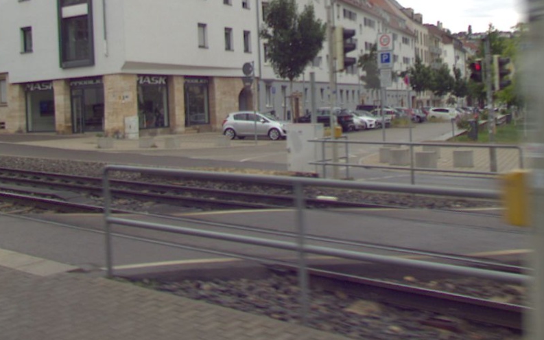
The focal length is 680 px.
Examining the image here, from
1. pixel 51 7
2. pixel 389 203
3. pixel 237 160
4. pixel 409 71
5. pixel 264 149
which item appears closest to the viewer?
pixel 389 203

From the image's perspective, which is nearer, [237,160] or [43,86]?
[237,160]

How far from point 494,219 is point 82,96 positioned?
32.0m

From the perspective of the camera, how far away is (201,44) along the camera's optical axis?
140ft

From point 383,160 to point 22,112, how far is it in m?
27.6

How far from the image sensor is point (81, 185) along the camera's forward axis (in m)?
15.8

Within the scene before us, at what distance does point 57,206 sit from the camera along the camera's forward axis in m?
12.0

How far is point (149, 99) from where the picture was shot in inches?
1784

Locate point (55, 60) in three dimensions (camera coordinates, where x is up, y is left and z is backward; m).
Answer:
(6.13, 12.45, -38.56)

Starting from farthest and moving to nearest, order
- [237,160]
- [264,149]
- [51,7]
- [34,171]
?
[51,7], [264,149], [237,160], [34,171]

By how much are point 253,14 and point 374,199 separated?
3794cm

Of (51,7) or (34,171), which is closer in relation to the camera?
(34,171)

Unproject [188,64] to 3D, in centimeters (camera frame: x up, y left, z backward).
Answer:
(617, 509, -4090)

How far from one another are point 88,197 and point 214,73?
103 ft

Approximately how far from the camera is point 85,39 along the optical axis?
44490 mm

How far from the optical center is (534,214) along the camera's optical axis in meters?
10.3

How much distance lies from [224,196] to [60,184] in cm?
500

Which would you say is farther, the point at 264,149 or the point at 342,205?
the point at 264,149

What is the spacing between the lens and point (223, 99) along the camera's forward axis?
149 feet

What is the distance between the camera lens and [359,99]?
6727 cm

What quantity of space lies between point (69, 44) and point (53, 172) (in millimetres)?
20943

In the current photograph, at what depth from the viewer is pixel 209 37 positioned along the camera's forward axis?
43181 millimetres

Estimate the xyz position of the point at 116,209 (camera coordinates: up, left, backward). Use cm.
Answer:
(-65, 267, -1171)
